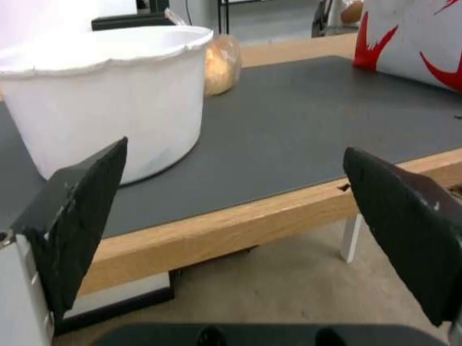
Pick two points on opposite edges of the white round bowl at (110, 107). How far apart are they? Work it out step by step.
True span ≈ 17.9 cm
Endpoints: (11, 115), (202, 100)
Span in the image = √((202 - 11)² + (115 - 100)²) = 192 px
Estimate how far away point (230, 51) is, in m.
0.442
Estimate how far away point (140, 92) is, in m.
0.228
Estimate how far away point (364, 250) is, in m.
1.195
